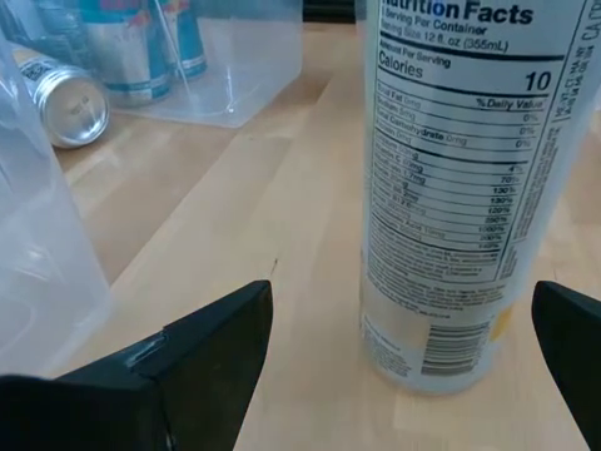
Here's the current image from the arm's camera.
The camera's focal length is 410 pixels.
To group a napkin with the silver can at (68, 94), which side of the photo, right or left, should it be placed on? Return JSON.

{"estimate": "left"}

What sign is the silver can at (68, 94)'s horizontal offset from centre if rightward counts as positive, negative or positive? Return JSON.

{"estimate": "negative"}

